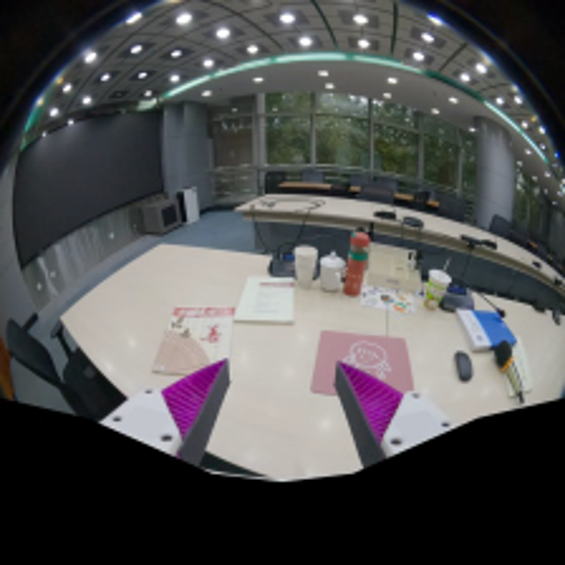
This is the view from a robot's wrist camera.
Prompt: For this image, determine the depth of pixel <417, 263>. Use m. Just the number.
Response: 0.77

Prompt: What distance separates the pale table at <152, 298> from the camera (m)? Just the number.
Response: 0.77

Prompt: How far back from the lens is the white paper at <266, 303> (m)? Just the number.
Response: 0.72

